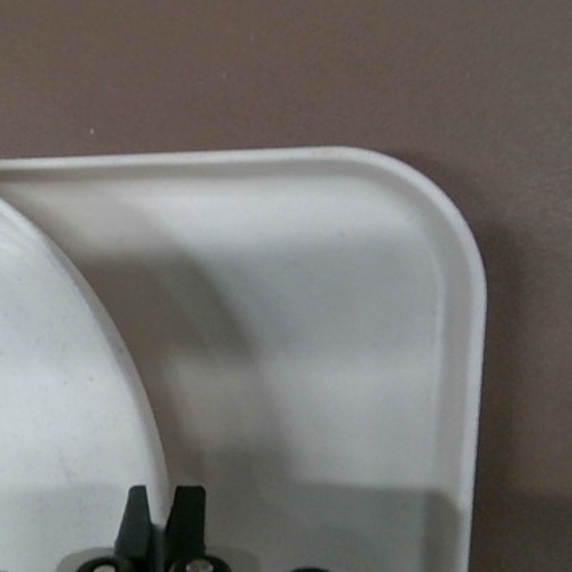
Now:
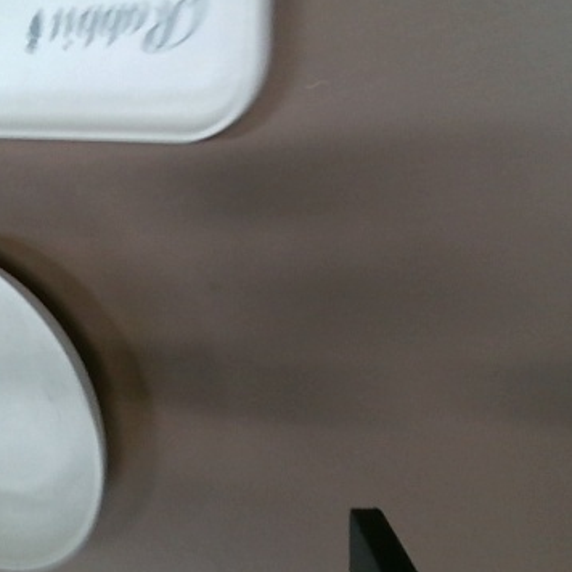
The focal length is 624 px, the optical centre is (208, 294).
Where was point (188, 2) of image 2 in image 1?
out of view
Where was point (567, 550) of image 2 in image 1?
out of view
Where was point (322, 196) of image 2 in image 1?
out of view
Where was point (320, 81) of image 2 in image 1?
out of view
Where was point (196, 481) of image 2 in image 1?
out of view
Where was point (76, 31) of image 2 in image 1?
out of view
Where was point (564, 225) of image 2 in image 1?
out of view
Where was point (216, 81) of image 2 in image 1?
out of view
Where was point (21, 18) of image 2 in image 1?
out of view
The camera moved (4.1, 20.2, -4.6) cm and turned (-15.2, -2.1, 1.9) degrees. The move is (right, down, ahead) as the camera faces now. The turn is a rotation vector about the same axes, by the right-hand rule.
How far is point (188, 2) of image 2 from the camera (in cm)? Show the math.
In image 1: out of view, so can't triangulate
Depth: about 23.7 cm
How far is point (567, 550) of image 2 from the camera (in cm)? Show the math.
In image 1: out of view, so can't triangulate
Depth: about 24.6 cm
